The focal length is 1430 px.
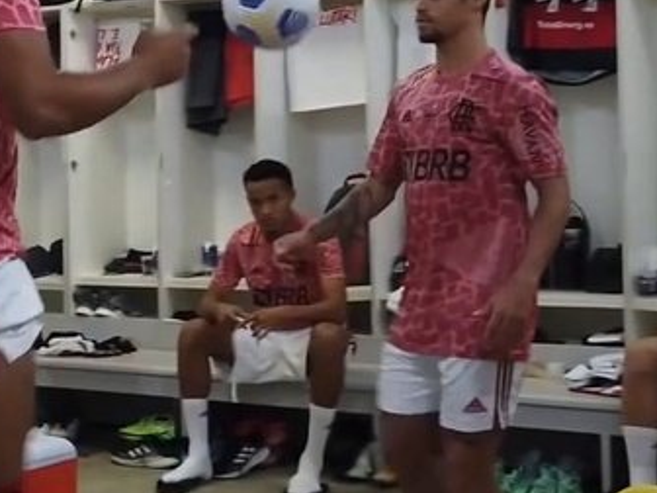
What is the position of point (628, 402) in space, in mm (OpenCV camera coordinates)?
(919, 477, 4699)

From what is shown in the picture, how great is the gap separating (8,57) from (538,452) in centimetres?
393

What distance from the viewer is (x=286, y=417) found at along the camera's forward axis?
5818 mm

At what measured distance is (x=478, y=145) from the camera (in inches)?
127

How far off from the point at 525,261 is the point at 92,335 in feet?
11.1

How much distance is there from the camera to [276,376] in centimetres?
540

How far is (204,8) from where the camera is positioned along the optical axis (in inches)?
242

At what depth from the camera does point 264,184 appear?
17.5 feet

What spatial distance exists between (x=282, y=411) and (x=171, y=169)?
114 cm

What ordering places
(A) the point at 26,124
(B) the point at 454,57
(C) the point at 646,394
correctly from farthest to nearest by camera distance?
1. (C) the point at 646,394
2. (B) the point at 454,57
3. (A) the point at 26,124

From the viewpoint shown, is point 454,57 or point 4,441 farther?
point 454,57

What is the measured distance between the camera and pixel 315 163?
6218mm

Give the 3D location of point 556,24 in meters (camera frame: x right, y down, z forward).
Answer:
(0.86, -0.85, 5.58)

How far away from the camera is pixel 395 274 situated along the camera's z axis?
222 inches

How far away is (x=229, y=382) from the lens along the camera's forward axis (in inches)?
216

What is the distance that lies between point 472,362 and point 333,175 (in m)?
3.12

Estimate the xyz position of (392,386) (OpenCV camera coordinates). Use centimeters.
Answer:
(14, 31, 327)

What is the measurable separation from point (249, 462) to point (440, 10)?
270cm

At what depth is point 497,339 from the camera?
3101 mm

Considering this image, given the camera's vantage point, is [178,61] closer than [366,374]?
Yes

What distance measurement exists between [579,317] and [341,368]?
1.06m

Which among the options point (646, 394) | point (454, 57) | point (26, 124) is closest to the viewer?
point (26, 124)
